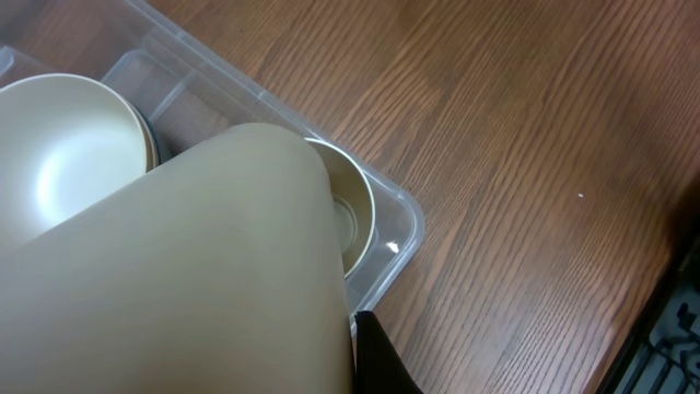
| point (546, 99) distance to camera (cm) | 39.4 |
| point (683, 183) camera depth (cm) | 38.0 |
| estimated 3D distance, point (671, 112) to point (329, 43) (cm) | 38.9 |
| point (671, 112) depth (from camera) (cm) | 39.1 |
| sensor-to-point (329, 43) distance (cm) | 40.6 |
